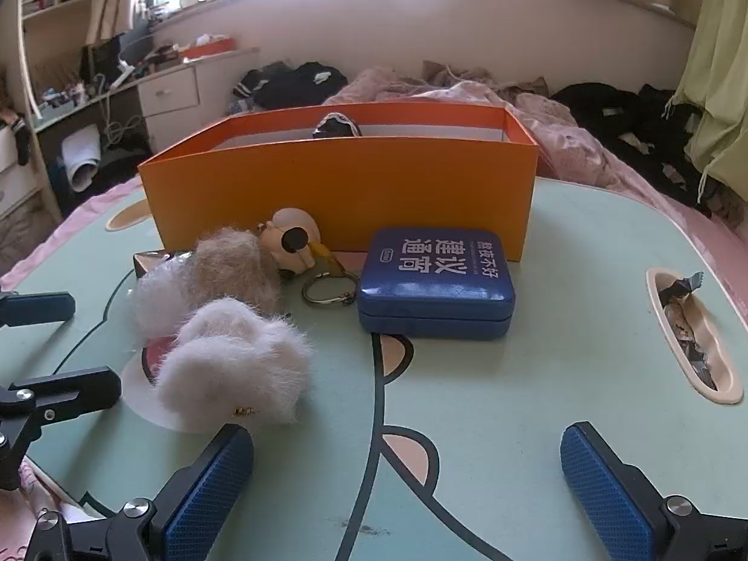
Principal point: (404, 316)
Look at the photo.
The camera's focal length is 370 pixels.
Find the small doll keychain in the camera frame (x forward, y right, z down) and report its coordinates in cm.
(17.0, -5.4, -3.8)
